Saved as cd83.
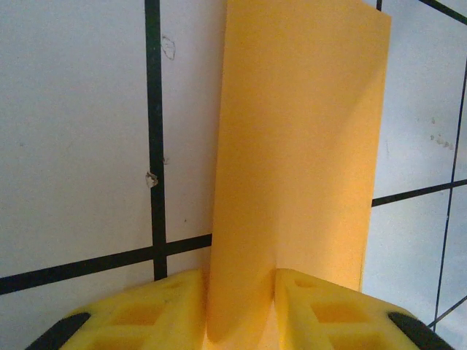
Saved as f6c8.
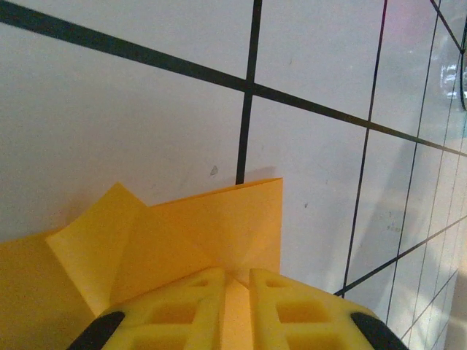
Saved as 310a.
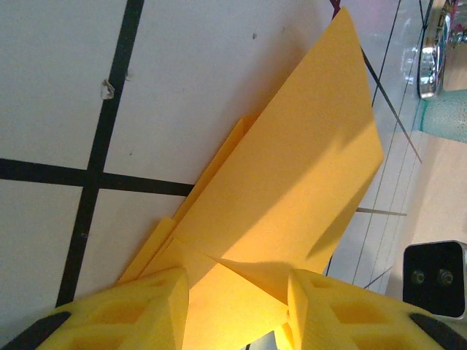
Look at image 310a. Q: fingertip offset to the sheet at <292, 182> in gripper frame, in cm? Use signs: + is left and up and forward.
(-2.4, +1.4, +4.2)
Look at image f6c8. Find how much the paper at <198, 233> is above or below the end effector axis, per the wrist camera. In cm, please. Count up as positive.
+2.0
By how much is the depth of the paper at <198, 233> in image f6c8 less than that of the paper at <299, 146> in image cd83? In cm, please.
2.0
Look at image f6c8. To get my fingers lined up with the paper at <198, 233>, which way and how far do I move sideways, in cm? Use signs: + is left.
+1.1
